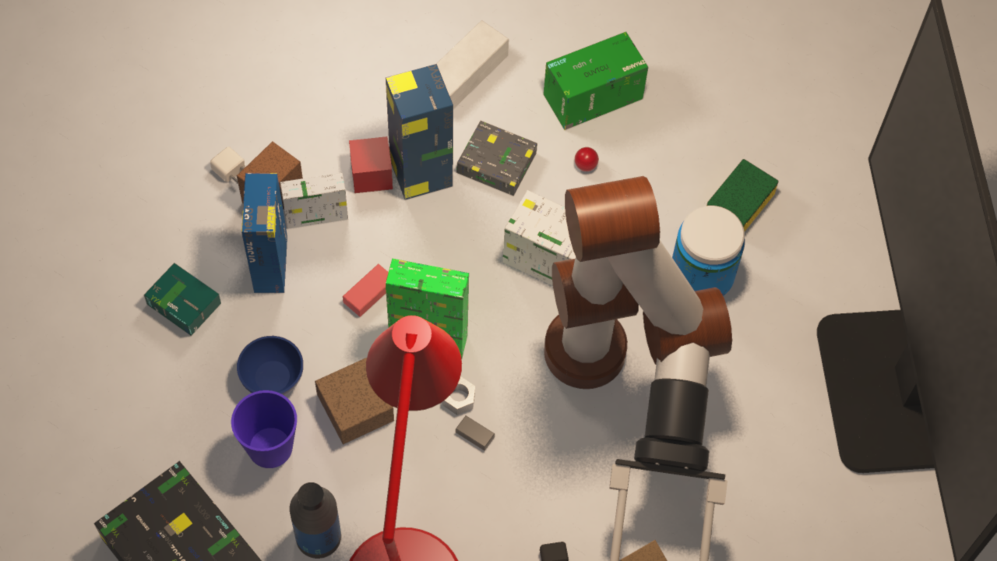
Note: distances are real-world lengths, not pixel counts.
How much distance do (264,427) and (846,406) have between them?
73.3 cm

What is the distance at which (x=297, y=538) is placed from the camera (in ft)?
6.831

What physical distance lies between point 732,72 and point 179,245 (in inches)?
31.64

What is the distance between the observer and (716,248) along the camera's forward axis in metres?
2.206

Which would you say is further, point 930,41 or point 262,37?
point 262,37

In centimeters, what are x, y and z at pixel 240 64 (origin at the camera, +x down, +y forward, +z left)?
(-30.2, 245.5, 36.1)

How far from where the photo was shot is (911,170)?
6.866 ft

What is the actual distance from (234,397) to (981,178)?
95.2 cm

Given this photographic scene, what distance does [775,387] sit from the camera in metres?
2.243

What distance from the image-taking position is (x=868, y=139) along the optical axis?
2.424 m

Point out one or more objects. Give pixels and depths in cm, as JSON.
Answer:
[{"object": "block", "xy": [472, 60], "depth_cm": 241.7}, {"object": "plug", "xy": [227, 164], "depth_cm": 235.0}]

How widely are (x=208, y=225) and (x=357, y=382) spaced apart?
1.066 ft

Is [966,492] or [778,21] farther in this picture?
[778,21]

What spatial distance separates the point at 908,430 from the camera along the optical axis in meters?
2.209

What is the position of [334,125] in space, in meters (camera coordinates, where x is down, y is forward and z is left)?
(-0.212, 2.412, 0.225)

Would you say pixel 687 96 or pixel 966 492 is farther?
pixel 687 96

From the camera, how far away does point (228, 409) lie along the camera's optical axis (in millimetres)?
2209

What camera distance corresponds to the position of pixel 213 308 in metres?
2.264
